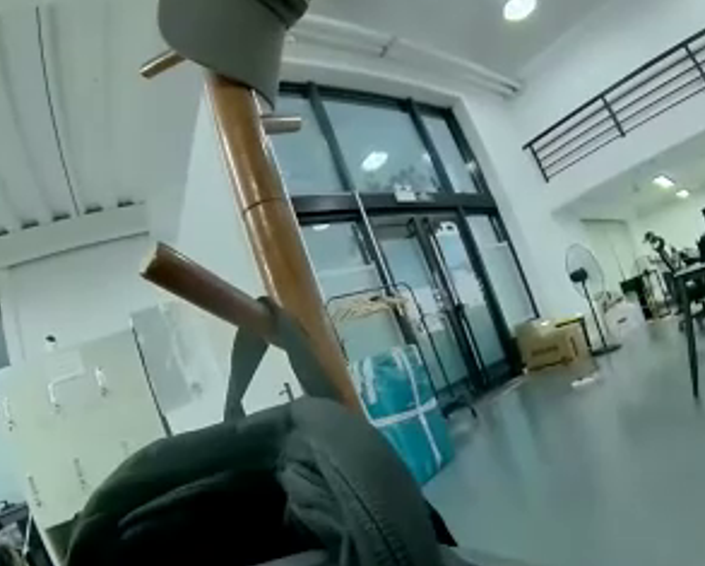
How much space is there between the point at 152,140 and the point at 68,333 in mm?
1386

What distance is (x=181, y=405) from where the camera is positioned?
209.5 centimetres

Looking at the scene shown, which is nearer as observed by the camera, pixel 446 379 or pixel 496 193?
pixel 446 379

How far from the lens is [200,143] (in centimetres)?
332.9

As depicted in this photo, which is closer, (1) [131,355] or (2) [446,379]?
(1) [131,355]

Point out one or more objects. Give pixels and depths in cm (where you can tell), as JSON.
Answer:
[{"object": "peg", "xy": [210, 292], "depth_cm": 16.0}, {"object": "backpack", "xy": [196, 497]}]

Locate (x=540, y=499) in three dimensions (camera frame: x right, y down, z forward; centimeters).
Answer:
(85.9, 96.5, 132.6)

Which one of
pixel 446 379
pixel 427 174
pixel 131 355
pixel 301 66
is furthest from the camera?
pixel 427 174

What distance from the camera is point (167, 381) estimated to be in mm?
2108

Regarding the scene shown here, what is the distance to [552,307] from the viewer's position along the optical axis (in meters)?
4.94

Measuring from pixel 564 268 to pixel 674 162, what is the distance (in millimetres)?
2389

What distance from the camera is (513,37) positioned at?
5072 millimetres

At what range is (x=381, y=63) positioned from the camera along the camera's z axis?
16.073 feet

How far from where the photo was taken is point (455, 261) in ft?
15.21

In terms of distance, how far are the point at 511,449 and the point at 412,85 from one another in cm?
502.1

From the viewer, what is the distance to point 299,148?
4236mm

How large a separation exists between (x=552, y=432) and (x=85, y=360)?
9.899ft

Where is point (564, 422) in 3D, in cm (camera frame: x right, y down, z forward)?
(150.7, 94.4, 218.0)
